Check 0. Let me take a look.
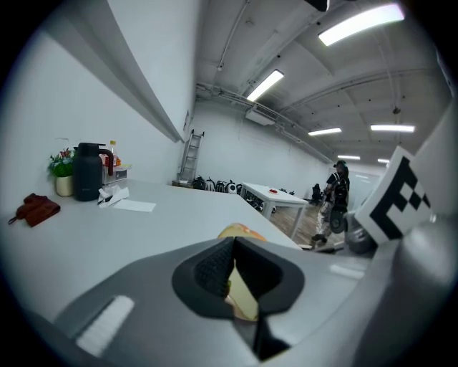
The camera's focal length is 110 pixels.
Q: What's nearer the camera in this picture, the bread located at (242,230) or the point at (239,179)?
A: The bread located at (242,230).
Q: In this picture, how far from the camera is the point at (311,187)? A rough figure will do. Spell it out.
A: Four hundred eighty-five centimetres.
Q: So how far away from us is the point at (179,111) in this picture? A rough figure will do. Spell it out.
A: One hundred forty-nine centimetres.
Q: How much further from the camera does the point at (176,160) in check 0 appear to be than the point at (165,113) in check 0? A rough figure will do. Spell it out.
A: One hundred sixty-six centimetres.
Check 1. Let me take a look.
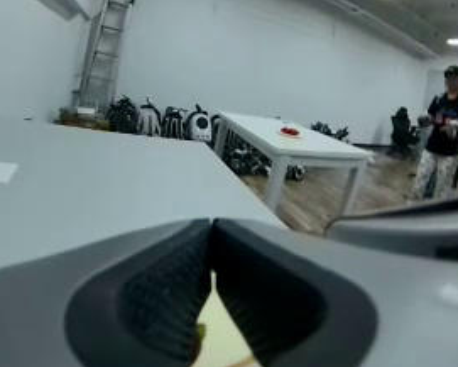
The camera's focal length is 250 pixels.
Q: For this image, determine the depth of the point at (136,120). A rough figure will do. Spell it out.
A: Two hundred fifty-nine centimetres.
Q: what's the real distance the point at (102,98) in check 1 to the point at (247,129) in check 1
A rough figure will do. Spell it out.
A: Two hundred thirty-five centimetres.
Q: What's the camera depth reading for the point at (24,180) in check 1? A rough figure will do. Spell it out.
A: Thirty-eight centimetres.
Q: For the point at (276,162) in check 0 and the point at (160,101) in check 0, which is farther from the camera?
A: The point at (276,162) in check 0.
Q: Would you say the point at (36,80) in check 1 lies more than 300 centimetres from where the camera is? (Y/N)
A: N.
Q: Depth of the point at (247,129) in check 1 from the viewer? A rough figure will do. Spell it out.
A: One hundred twenty-four centimetres.
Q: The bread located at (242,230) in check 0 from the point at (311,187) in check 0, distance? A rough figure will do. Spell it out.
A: Six hundred twenty-six centimetres.
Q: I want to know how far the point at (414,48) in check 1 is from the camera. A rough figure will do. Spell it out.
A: Four hundred ninety-six centimetres.
